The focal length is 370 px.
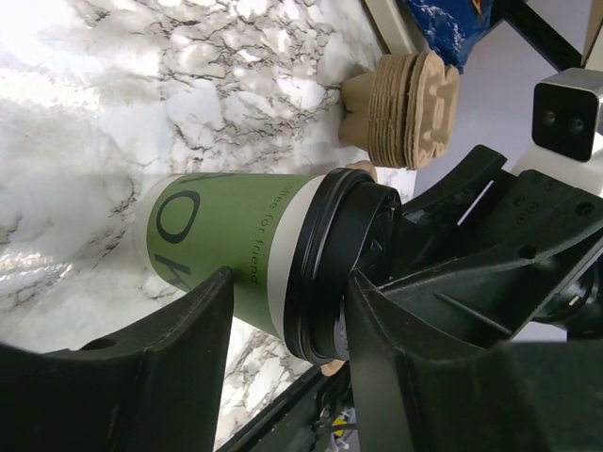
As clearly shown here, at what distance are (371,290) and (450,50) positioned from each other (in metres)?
0.422

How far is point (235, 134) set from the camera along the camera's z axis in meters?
0.248

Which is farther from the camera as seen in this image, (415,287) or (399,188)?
(399,188)

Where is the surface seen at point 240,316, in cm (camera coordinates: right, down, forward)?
(-2.8, 3.8, 16.4)

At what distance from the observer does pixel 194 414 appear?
9.3 centimetres

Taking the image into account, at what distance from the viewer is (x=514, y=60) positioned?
25.10 inches

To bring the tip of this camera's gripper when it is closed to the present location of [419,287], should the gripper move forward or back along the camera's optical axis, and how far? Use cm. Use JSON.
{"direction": "forward", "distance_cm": 2.4}

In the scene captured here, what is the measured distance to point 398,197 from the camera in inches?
6.52

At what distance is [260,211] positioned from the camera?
154 millimetres

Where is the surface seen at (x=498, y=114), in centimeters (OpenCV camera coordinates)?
(35.1, -20.9, 65.8)

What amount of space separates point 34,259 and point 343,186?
0.133 m

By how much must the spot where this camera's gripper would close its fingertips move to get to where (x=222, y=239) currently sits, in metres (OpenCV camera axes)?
(-0.028, -0.015, 0.009)

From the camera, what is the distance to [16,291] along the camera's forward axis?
0.150 meters

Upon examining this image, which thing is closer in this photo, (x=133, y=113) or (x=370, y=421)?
(x=370, y=421)

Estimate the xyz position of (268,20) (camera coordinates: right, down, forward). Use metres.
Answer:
(-0.025, -0.147, 0.256)

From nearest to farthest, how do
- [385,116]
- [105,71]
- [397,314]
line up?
[397,314]
[105,71]
[385,116]

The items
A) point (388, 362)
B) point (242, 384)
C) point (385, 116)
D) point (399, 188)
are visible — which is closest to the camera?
point (388, 362)

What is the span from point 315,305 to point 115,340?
0.078m

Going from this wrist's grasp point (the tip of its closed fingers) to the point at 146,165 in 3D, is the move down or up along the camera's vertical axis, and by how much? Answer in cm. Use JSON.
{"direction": "up", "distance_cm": 5.3}

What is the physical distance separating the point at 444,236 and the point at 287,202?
0.127 m

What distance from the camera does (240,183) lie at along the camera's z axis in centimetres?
17.6

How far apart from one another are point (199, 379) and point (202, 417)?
12mm

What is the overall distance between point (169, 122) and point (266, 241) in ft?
0.333

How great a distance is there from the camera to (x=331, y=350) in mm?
149

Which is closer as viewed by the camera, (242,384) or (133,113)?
(133,113)

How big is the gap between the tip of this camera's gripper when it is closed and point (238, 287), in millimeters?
22

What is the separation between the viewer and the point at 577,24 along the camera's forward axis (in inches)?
17.12
